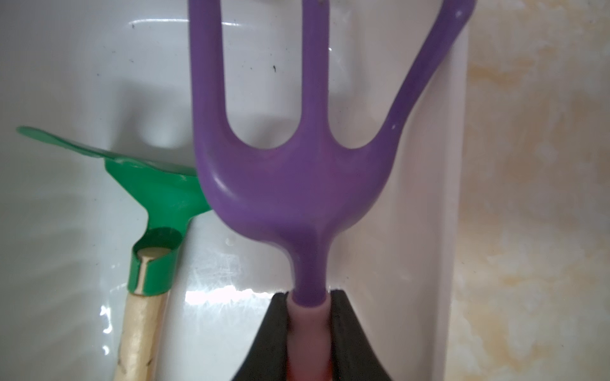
Q: Tell me how far into the scene the green rake at (158, 195) sits, measured from the camera. (Unit: inches) Use a full sentence.
A: The image puts the green rake at (158, 195) at a depth of 3.9 inches.
Q: Sideways move to line up with the green rake at (158, 195), please. (Unit: inches) Use a full sentence.
A: Measured left/right from the fingertips, the green rake at (158, 195) sits 2.7 inches left.
Q: How much do I need to move up or down, in my own frame, to center the gripper on the green rake at (158, 195) (inches)? Use a full sentence.
A: The gripper's vertical error to the green rake at (158, 195), expressed in its own frame, is 1.6 inches up.
